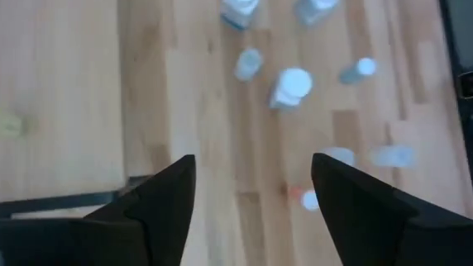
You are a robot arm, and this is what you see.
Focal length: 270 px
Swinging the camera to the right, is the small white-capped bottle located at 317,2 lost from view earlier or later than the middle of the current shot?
Later

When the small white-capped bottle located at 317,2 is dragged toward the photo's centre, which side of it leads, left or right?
Left

